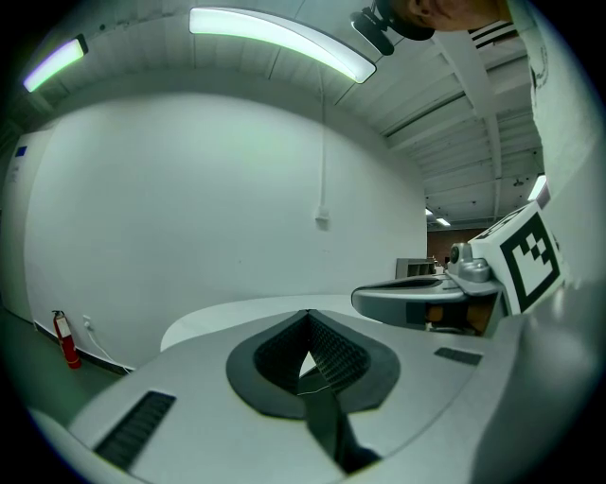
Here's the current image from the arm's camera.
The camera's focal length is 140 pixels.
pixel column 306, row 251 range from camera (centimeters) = 92.9
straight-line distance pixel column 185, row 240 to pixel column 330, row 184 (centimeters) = 101.4
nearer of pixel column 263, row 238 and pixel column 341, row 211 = pixel column 263, row 238
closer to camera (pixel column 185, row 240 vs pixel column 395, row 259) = pixel column 185, row 240
